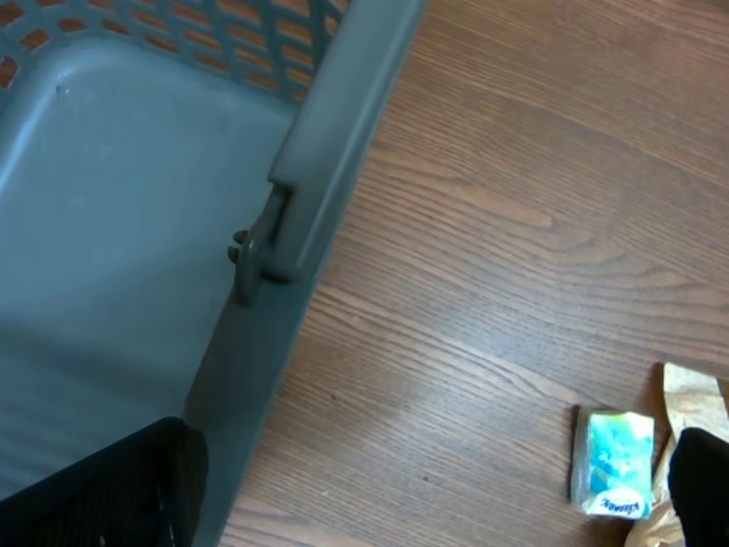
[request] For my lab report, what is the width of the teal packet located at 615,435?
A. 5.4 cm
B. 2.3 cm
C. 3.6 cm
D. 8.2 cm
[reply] A. 5.4 cm
